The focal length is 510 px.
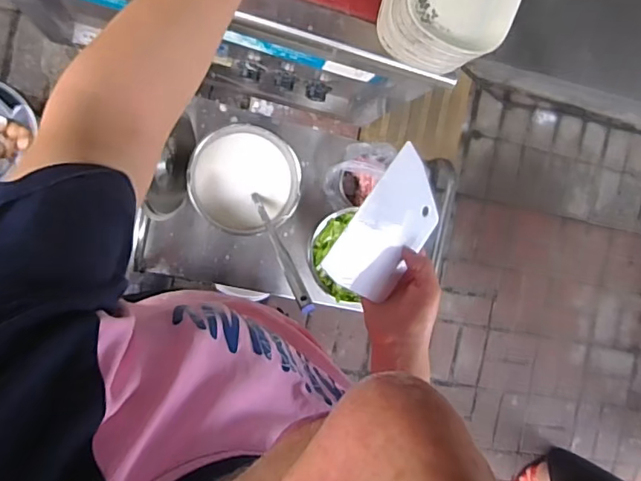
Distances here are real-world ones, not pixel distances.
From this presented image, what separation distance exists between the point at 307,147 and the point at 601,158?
84.9cm

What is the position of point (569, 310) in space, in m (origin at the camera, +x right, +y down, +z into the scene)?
(0.674, 0.188, 1.384)

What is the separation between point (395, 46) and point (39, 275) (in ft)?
1.60

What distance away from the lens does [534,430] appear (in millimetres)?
1372

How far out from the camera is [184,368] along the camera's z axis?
25.5 centimetres

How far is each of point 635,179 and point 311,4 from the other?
112.2 cm

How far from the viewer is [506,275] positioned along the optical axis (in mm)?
1393

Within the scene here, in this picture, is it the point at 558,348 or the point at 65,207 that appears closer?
the point at 65,207

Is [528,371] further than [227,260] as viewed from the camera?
Yes

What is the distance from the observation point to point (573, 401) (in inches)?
54.24

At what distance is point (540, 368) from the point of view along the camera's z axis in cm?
139.0

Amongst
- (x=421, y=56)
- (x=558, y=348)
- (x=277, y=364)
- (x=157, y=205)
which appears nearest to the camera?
(x=277, y=364)

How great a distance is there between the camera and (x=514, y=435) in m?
1.37

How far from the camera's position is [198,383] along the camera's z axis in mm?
259

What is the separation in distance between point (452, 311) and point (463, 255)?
0.15m

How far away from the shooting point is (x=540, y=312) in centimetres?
139.7

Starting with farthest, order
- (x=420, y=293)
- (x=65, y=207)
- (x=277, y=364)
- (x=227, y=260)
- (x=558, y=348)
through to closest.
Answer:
1. (x=558, y=348)
2. (x=227, y=260)
3. (x=420, y=293)
4. (x=277, y=364)
5. (x=65, y=207)

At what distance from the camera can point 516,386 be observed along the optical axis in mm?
1387

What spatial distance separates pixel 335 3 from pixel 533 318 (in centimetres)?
108.0

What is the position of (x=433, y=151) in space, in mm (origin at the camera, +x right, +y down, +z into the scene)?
(283, -223, 1284)

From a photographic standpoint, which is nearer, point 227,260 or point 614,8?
point 227,260

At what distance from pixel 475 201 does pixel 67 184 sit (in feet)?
4.06

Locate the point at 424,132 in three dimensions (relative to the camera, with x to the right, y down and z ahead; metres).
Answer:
(0.258, -0.267, 1.266)
